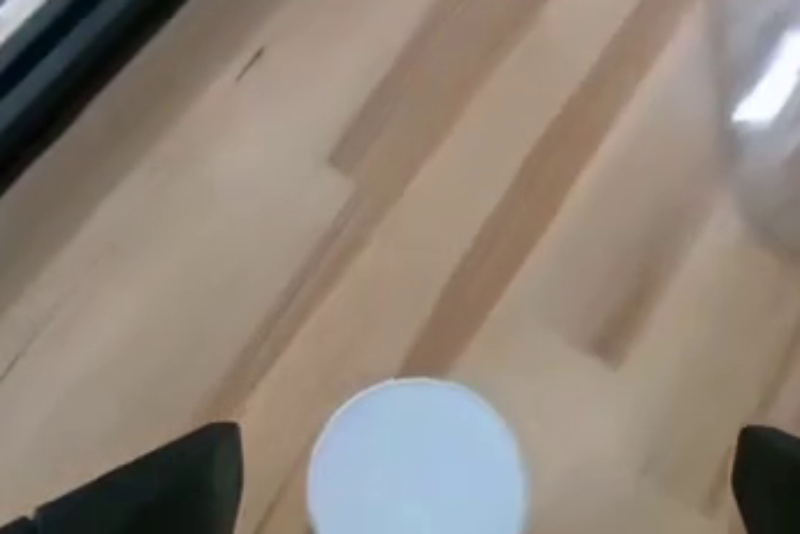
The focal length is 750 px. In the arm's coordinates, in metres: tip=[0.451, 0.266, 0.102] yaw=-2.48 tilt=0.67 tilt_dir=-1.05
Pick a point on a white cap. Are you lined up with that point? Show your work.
White cap: pixel (418, 486)
Going straight down, the gripper lands at: (465, 492)
Gap right in the picture ≈ -0.009 m
Gap up in the picture ≈ 0.001 m
Picture right, in the arm's axes = (cos(yaw), sin(yaw)) = (cos(-2.48), sin(-2.48)) = (-0.789, -0.614)
Picture up, in the arm's axes = (-sin(yaw), cos(yaw)) = (0.614, -0.789)
Move = gap right · picture right + gap up · picture up = -0.009 · (-0.789, -0.614) + 0.001 · (0.614, -0.789) = (0.008, 0.005) m
New position = tip + move = (0.451, 0.266) + (0.008, 0.005) = (0.459, 0.271) m
Length of the move = √(0.008² + 0.005²) = 0.009 m
Lined up (within 0.02 m)? 0.009 < 0.02, so yes
